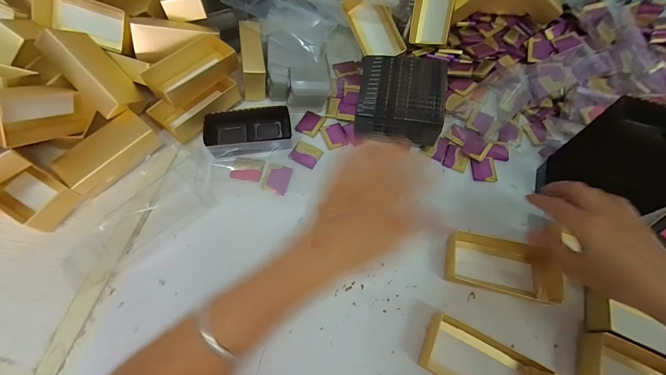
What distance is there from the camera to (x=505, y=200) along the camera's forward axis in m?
0.392

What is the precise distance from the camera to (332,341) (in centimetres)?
30.9

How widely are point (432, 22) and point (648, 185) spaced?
1.214 feet

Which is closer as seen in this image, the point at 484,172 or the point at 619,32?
the point at 484,172

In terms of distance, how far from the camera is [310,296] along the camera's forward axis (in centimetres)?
24.2

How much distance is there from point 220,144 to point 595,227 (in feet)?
1.392

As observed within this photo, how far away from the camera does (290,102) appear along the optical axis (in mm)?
442

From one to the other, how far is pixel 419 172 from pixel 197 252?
1.003ft

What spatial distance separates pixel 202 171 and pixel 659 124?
524 mm

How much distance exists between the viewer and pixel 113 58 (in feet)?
1.331

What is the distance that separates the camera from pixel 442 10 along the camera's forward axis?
0.472 meters

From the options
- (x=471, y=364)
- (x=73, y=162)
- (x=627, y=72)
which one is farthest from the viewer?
(x=627, y=72)

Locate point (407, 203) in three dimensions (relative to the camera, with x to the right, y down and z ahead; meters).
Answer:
(0.100, 0.022, 0.385)

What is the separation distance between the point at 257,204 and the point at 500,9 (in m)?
0.506

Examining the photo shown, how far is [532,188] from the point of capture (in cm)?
40.3

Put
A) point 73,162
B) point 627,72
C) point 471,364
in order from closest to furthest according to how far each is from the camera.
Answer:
point 471,364, point 73,162, point 627,72

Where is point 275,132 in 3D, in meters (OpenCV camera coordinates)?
(-0.082, -0.078, 0.413)

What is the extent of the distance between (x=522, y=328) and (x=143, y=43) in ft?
1.982

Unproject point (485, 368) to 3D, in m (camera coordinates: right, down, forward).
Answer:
(0.160, 0.190, 0.304)

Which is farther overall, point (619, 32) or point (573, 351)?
point (619, 32)

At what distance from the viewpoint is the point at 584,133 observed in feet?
1.134

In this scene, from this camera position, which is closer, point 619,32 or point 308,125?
point 308,125

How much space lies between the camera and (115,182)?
1.240 feet
